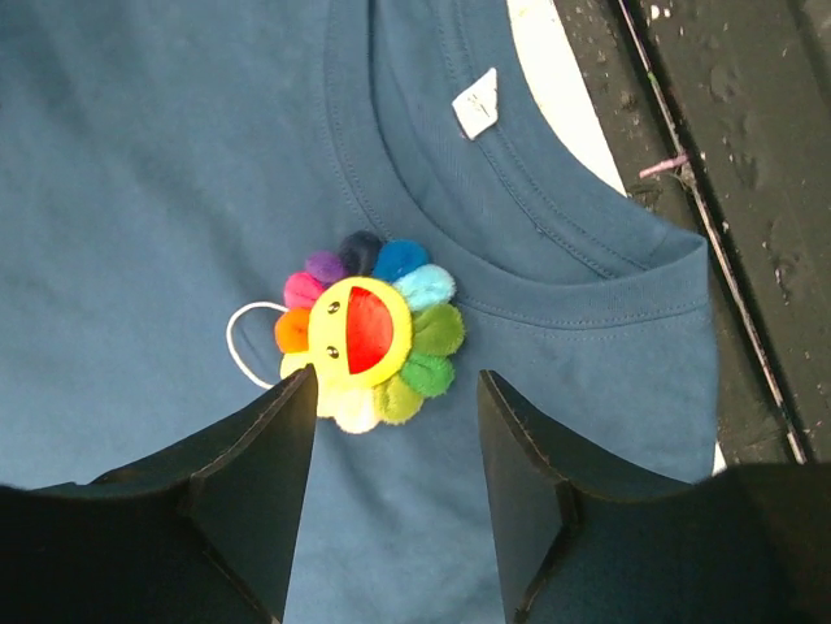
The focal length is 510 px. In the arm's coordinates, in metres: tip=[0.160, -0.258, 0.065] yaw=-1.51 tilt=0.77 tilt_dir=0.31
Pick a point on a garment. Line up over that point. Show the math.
Garment: at (157, 156)
Spot straight below the gripper: (419, 362)
Gap right in the image ≈ -0.112 m
Gap up in the image ≈ 0.076 m
Image right, in the arm's axes = (cos(yaw), sin(yaw)) = (cos(-1.51), sin(-1.51)) = (0.061, -0.998)
Image up, in the arm's axes = (-sin(yaw), cos(yaw)) = (0.998, 0.061)
Move = gap right * image right + gap up * image up = -0.112 * (0.061, -0.998) + 0.076 * (0.998, 0.061) = (0.069, 0.116) m
Target = tip + move = (0.160, -0.258) + (0.069, 0.116) = (0.229, -0.142) m
Distance to move = sqrt(0.069^2 + 0.116^2) = 0.135 m
Lined up already (within 0.02 m)? 0.135 >= 0.02, so no
